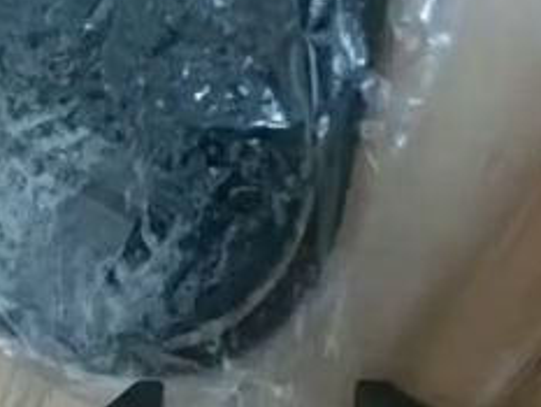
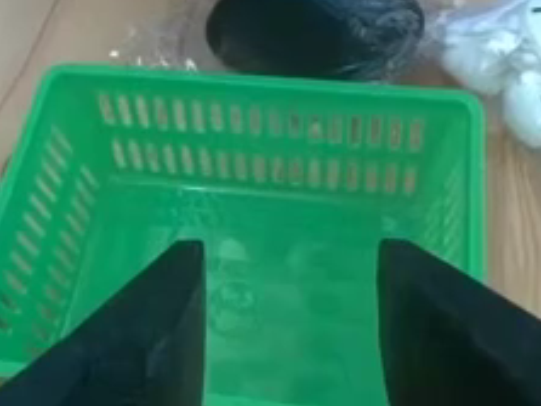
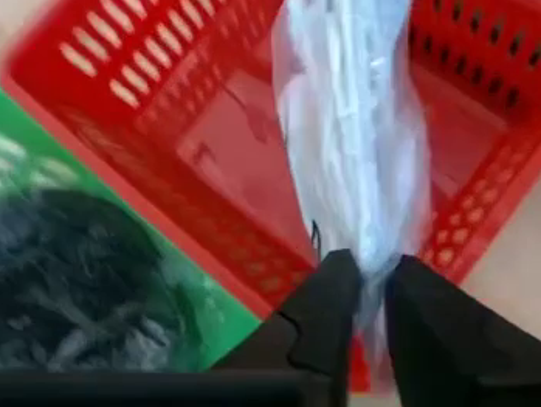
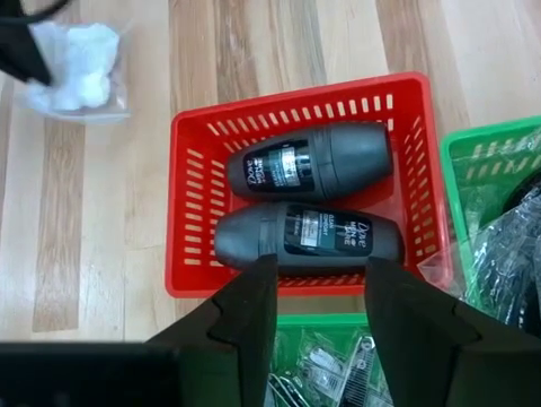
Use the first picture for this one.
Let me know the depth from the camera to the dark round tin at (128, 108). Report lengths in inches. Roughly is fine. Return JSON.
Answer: {"result_in": 4}
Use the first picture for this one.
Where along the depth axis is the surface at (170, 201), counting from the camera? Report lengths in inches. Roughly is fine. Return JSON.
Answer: {"result_in": 4}
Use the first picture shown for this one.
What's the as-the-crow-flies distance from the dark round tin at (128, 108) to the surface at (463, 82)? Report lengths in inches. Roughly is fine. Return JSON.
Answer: {"result_in": 2}
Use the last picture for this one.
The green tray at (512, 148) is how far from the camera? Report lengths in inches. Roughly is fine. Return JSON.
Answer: {"result_in": 7}
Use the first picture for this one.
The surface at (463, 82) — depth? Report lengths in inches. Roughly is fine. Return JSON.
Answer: {"result_in": 4}
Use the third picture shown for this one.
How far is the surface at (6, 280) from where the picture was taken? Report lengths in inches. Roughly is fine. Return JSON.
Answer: {"result_in": 7}
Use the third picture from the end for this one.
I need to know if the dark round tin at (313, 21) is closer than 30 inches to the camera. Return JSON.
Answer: {"result": true}
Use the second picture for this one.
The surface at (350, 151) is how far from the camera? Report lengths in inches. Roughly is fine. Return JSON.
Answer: {"result_in": 11}
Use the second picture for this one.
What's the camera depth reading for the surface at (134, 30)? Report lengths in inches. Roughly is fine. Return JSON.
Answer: {"result_in": 14}
